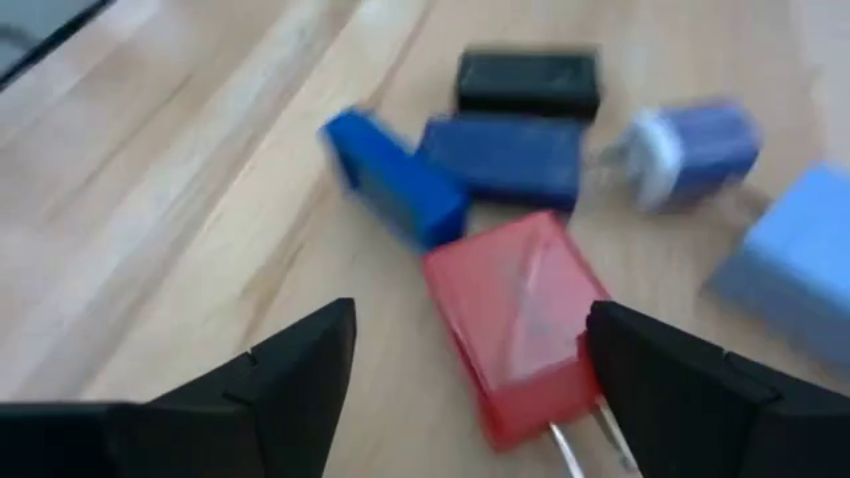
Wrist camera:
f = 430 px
To bring the light-blue block at column 792, row 266 within the gripper's grasp, should the gripper travel toward the camera image's right side? yes
If a scanner read the photo column by column starting from the left, which would it reach first: the light-blue block at column 792, row 266 or the black rectangle? the black rectangle
With y measured upward from the image's bottom edge, which of the red block at column 521, row 319 or the black rectangle comes first when sorting by y ascending? the red block
Would `dist(the black rectangle) > dist(the red block at column 521, row 319)` evaluate to true, with dist measured from the camera? yes
